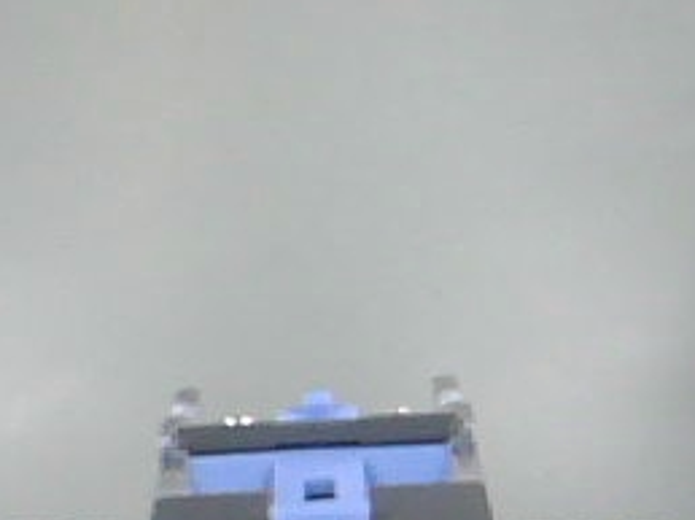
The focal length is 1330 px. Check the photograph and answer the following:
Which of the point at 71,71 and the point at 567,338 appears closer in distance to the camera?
the point at 567,338

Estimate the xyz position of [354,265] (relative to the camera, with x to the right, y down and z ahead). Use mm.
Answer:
(9, 7, 1627)

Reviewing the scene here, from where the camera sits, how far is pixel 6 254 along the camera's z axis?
164.1cm

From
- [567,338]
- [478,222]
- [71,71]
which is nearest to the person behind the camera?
[567,338]

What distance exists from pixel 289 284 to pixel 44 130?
447 mm

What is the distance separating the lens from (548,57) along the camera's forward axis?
191.7 cm

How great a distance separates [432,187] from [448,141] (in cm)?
9.5

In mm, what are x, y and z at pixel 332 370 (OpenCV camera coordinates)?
(-16, 126, 1508)

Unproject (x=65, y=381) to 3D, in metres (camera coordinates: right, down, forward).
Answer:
(-0.318, 0.138, 1.501)

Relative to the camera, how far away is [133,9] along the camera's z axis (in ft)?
6.58

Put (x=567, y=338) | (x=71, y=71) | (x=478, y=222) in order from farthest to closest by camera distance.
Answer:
(x=71, y=71), (x=478, y=222), (x=567, y=338)

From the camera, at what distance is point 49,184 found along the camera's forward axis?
173.0cm

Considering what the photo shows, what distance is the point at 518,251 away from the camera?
5.386 ft

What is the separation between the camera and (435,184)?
1.73 metres

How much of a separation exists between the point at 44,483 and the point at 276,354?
298 millimetres

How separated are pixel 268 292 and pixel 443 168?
31.5 cm

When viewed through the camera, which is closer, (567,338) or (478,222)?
(567,338)

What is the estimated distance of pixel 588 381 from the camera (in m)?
1.50

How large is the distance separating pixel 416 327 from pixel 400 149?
0.32 meters

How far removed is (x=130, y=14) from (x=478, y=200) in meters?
0.64

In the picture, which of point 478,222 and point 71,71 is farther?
point 71,71

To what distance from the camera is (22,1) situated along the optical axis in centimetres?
202.3

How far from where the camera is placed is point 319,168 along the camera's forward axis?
175.3 cm
